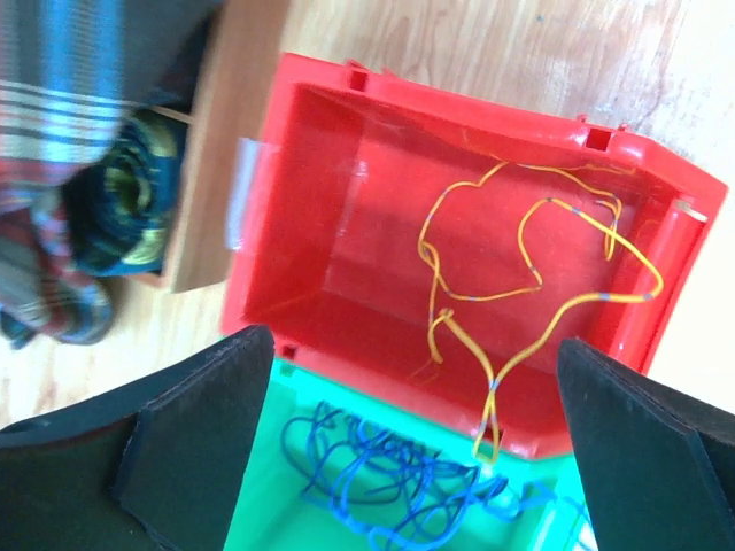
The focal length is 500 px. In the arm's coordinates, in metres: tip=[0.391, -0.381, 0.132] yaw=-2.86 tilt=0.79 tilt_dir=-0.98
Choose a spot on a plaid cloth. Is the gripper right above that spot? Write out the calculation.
Plaid cloth: pixel (43, 68)
Spot straight below the gripper: (480, 290)
Offset right in the picture ≈ -0.122 m
Offset up in the picture ≈ 0.082 m
Picture right, in the arm's axes = (cos(yaw), sin(yaw)) = (cos(-2.86), sin(-2.86)) = (-0.961, -0.278)
Picture up, in the arm's axes = (-sin(yaw), cos(yaw)) = (0.278, -0.961)
Move = offset right × picture right + offset up × picture up = -0.122 × (-0.961, -0.278) + 0.082 × (0.278, -0.961) = (0.140, -0.045) m
Goal = tip + move = (0.391, -0.381) + (0.140, -0.045) = (0.531, -0.426) m
Distance to move = √(0.140² + (-0.045)²) = 0.147 m
Lined up (within 0.02 m)? 0.147 ≥ 0.02, so no
